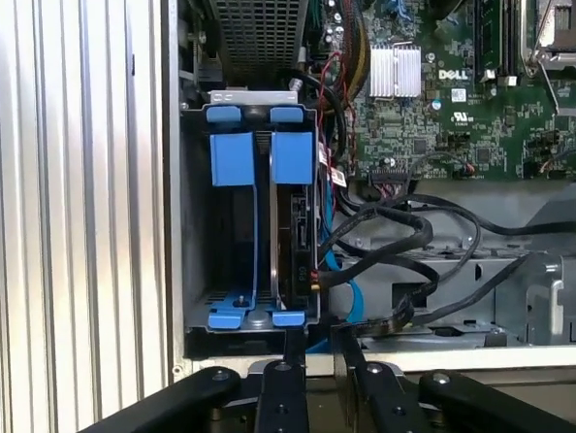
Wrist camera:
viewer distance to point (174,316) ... 7 inches
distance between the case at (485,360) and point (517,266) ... 3 inches
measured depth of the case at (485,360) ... 7 inches
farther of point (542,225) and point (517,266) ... point (542,225)
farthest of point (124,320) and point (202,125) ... point (124,320)
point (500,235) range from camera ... 13 inches
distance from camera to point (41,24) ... 13 inches
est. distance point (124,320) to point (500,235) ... 13 inches
